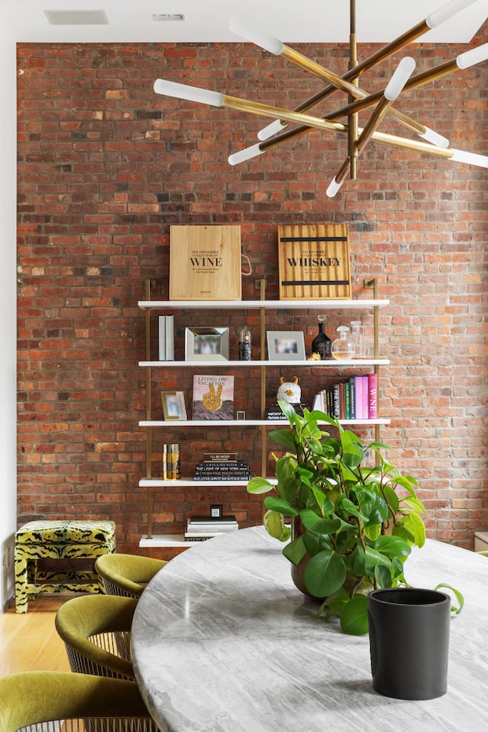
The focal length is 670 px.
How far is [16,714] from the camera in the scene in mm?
1262

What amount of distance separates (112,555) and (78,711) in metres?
1.02

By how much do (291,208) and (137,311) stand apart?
4.07ft

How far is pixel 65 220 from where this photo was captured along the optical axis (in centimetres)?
444

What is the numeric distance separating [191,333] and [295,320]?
2.32 ft

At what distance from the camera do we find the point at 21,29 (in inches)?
168

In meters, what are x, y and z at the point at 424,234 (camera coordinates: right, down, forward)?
(1.22, -0.89, 4.49)

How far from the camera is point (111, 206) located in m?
4.45

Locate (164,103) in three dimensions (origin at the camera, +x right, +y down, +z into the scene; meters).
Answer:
(-0.53, -1.76, 4.46)

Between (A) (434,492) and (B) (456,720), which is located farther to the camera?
(A) (434,492)

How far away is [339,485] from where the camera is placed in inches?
57.8

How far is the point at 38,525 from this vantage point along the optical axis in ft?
13.6

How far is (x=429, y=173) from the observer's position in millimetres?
4492

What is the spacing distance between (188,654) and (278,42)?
1.54 m

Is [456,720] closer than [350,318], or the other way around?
[456,720]

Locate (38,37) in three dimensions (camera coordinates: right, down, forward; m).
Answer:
(-1.35, -2.15, 4.36)

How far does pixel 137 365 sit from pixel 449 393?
209 centimetres

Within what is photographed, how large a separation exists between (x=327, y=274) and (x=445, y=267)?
83 centimetres

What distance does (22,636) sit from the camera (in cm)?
369

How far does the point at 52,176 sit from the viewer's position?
445 cm

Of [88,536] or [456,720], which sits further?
[88,536]
